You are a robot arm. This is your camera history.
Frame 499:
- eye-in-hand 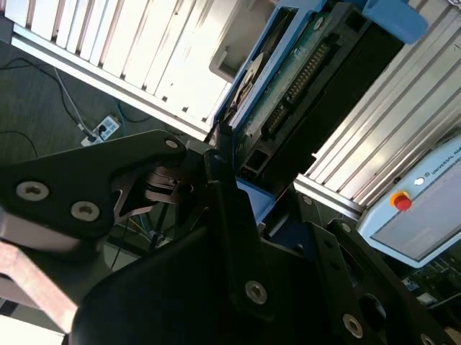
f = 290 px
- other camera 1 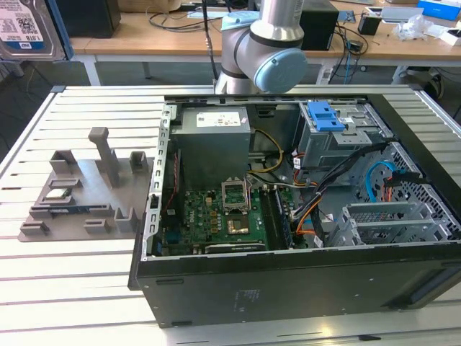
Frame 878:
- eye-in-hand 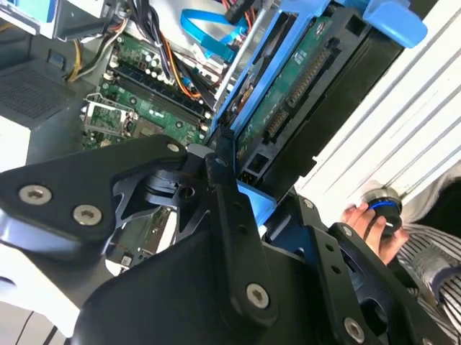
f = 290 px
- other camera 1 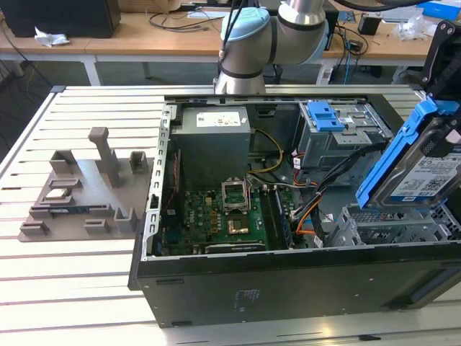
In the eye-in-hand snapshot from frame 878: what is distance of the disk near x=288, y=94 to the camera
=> The distance between the lens and the disk near x=288, y=94 is 115 millimeters.
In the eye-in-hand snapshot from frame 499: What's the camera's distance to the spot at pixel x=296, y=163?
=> The spot at pixel x=296, y=163 sits 130 millimeters from the camera.
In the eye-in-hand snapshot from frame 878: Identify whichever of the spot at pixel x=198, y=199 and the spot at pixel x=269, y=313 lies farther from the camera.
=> Given the spot at pixel x=198, y=199 and the spot at pixel x=269, y=313, the farther one from the lens is the spot at pixel x=198, y=199.
